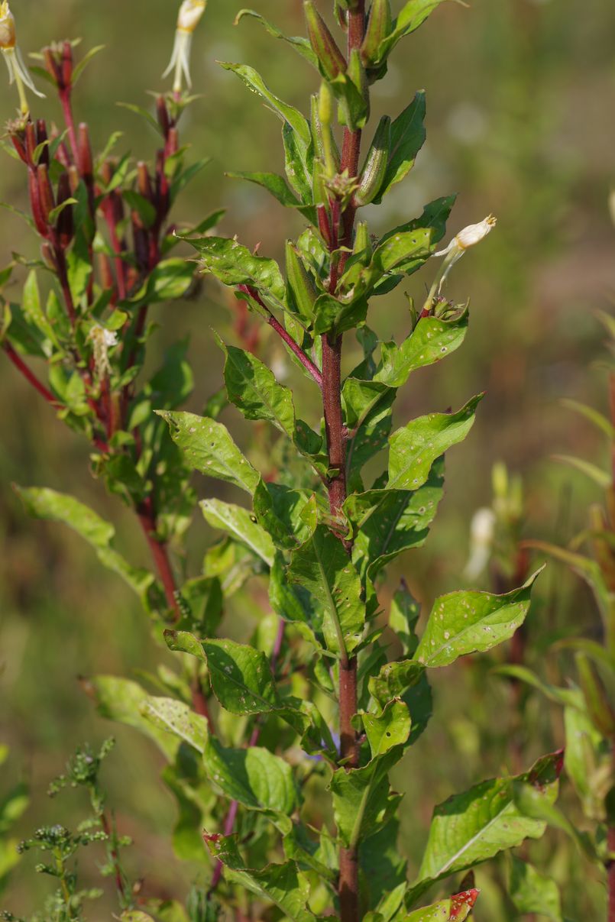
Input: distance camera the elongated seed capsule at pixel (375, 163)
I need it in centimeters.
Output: about 36.7 cm
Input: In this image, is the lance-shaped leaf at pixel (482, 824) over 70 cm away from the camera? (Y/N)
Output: N
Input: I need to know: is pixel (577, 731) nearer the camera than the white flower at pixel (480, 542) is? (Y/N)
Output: Y
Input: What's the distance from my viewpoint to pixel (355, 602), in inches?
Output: about 15.2 in
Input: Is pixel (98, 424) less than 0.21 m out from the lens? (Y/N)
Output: N
